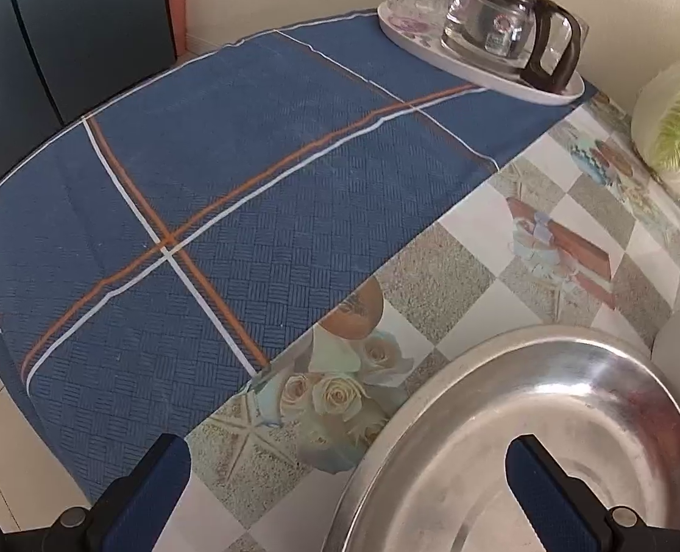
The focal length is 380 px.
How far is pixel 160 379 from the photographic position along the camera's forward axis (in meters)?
0.16

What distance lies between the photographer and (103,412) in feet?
0.47

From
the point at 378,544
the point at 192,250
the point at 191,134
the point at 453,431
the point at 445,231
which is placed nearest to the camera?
the point at 378,544

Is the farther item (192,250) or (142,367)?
(192,250)

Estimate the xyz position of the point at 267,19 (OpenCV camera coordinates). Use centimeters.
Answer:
(-18.7, -68.1, 80.1)

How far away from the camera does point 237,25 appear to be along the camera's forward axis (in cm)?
88.8

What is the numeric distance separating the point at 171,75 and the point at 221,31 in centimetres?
91.2

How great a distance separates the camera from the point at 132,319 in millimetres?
170

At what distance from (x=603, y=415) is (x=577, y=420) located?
0.074ft

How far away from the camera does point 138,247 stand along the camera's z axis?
0.19m

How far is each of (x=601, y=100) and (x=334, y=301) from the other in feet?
1.60

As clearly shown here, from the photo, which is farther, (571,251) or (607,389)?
(571,251)

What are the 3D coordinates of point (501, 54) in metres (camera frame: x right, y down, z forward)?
(0.164, -0.239, 0.316)

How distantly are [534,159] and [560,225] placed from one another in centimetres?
6.9

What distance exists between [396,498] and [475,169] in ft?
0.72

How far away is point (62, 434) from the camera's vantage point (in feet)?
0.45

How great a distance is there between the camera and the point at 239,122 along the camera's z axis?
0.25 m

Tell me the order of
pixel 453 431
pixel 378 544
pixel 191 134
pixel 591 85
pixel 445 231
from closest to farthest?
pixel 378 544 < pixel 453 431 < pixel 445 231 < pixel 191 134 < pixel 591 85

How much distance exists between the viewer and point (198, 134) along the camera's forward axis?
246 millimetres

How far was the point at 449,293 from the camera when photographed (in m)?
0.19

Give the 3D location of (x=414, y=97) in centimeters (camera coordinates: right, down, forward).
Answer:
(6.3, -15.7, 29.3)

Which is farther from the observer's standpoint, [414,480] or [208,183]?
[208,183]

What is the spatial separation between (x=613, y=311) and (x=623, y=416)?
0.07m
